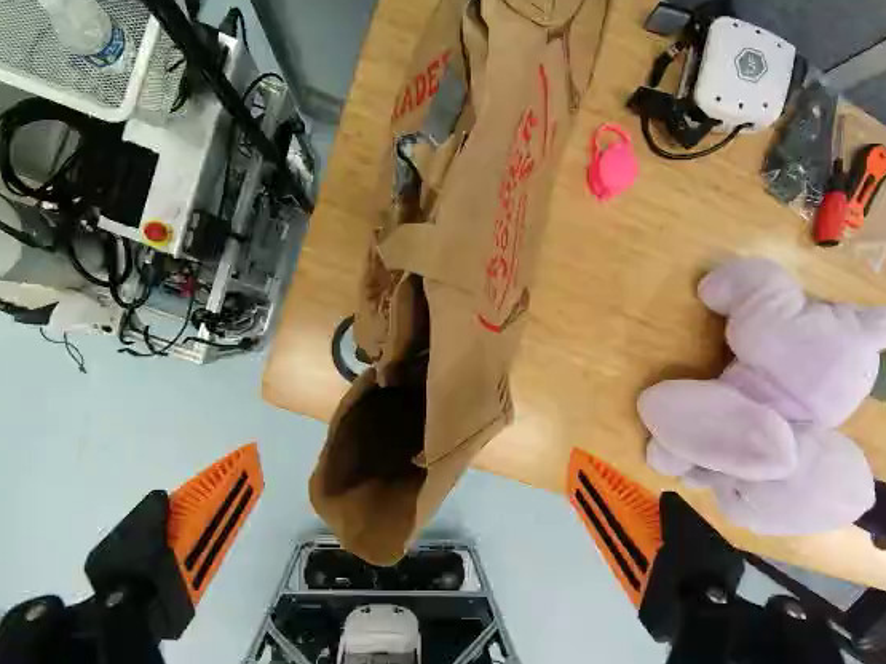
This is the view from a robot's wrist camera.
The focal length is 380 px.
will need to grip the rounded pink tag, how wide is it
No need to be exact.
Around 5 centimetres.
